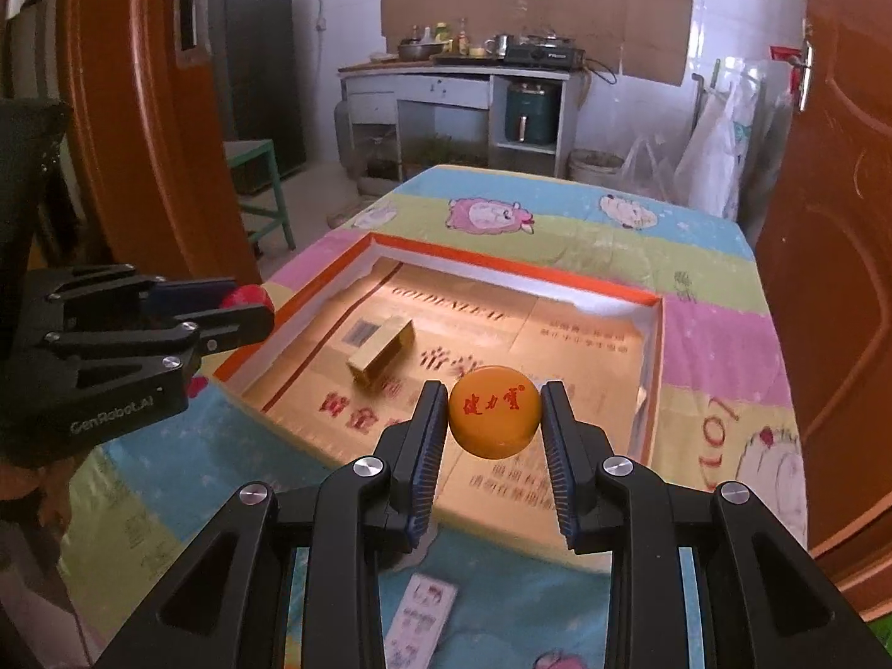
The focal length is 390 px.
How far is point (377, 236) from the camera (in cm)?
39.5
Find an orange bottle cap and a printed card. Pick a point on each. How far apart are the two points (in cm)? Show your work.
Orange bottle cap: at (495, 419), depth ≈ 11.1 cm
Printed card: at (419, 617), depth ≈ 14.0 cm
Offset across the image ≈ 12.9 cm
Depth offset = 14.0 − 11.1 = 2.9 cm
Distance = √(offset across the image² + depth offset²) = √(12.9² + 2.9²) = 13.2 cm
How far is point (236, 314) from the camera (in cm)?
14.3
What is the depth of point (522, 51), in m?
1.41
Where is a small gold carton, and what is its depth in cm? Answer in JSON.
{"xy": [382, 350], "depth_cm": 27.4}
